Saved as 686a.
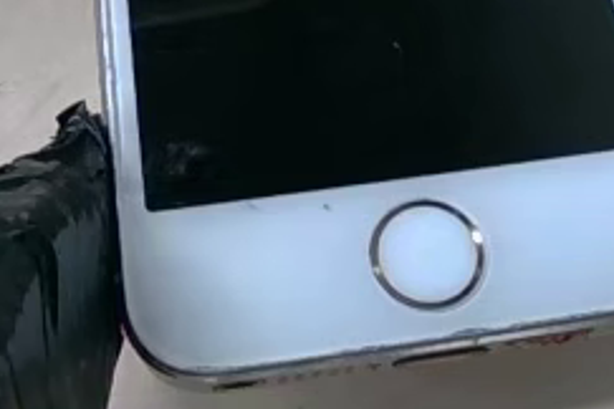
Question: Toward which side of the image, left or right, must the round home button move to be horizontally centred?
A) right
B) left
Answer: B

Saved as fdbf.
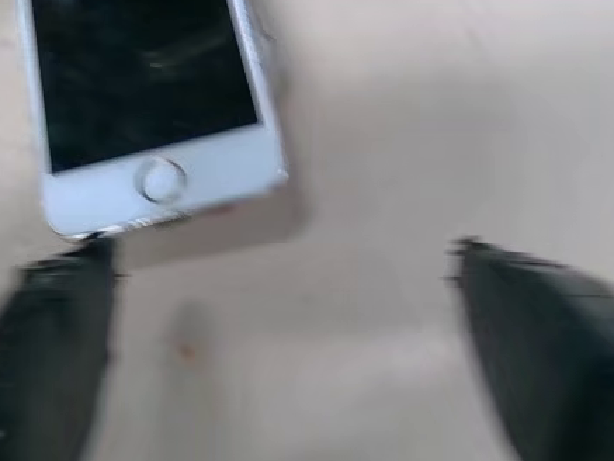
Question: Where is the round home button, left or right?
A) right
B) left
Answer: B

